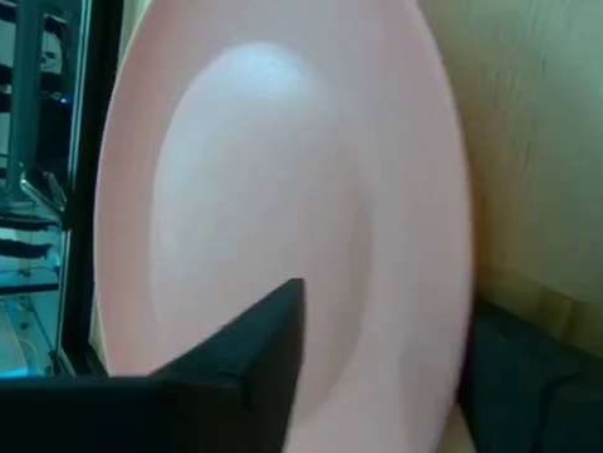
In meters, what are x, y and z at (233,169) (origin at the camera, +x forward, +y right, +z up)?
(0.171, -0.028, 0.023)

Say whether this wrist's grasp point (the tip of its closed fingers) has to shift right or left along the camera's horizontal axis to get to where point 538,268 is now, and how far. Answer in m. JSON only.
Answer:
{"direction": "right", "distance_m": 0.030}

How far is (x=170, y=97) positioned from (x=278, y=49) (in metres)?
0.087

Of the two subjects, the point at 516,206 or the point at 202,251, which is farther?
the point at 202,251

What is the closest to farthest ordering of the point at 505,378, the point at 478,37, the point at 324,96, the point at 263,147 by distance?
the point at 505,378 < the point at 478,37 < the point at 324,96 < the point at 263,147

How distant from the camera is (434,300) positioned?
93 mm

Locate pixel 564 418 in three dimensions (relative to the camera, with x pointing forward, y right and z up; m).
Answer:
(0.054, 0.037, -0.027)

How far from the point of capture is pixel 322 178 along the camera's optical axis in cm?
13.0

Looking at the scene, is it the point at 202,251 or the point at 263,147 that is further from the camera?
the point at 202,251

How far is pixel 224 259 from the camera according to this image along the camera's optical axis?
6.83 inches

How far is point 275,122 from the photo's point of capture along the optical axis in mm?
149

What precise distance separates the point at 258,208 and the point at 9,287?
3.672 metres

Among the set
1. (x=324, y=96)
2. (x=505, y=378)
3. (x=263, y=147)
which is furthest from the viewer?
(x=263, y=147)

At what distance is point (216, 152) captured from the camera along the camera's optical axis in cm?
18.1

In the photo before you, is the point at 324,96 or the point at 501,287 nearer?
the point at 501,287

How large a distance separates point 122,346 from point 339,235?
0.157m

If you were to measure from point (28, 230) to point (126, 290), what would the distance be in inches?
137.51

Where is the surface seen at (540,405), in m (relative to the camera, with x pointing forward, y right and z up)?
(0.059, 0.037, -0.028)

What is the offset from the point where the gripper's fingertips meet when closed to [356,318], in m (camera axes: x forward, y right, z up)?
(0.010, -0.005, -0.007)

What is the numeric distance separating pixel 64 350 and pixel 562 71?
1.207 feet

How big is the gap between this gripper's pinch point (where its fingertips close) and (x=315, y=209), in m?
0.038

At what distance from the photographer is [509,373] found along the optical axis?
0.067 meters

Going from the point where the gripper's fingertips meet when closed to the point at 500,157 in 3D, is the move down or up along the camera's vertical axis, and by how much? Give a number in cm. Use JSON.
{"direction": "up", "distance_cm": 3.5}

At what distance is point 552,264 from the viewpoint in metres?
0.080

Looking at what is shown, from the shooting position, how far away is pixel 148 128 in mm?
225

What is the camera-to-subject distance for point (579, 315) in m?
0.076
